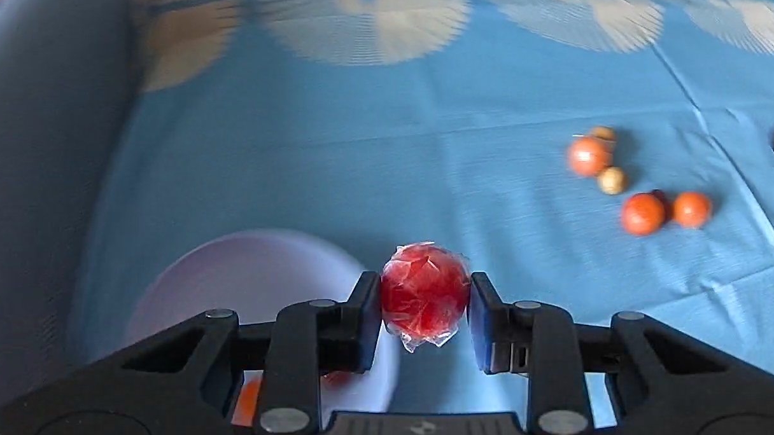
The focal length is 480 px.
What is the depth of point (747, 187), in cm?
42.6
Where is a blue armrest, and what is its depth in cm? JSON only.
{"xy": [32, 109], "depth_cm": 30.2}
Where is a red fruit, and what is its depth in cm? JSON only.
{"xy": [424, 282], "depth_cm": 13.6}
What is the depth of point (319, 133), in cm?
45.5
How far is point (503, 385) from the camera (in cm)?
30.4
